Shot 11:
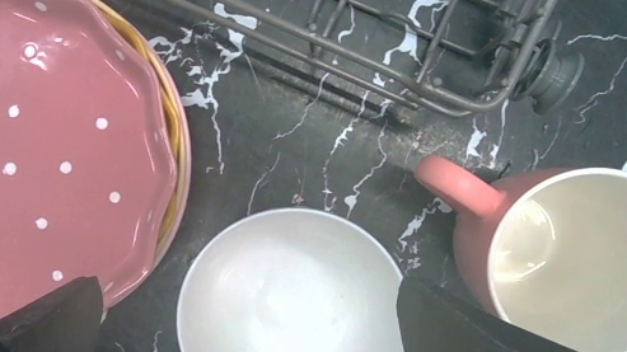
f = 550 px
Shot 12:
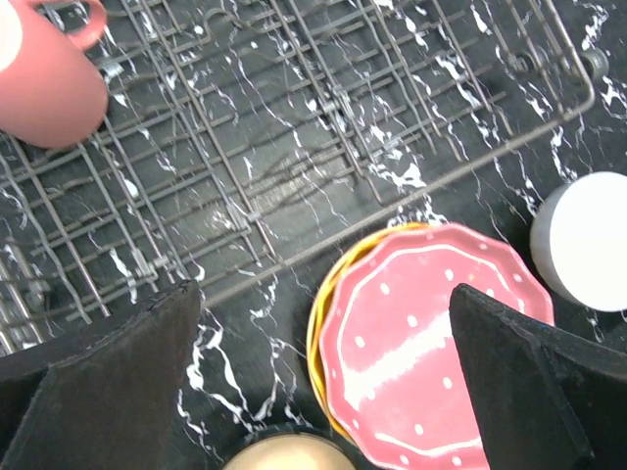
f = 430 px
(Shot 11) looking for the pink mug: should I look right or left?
right
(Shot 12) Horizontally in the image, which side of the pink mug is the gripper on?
right
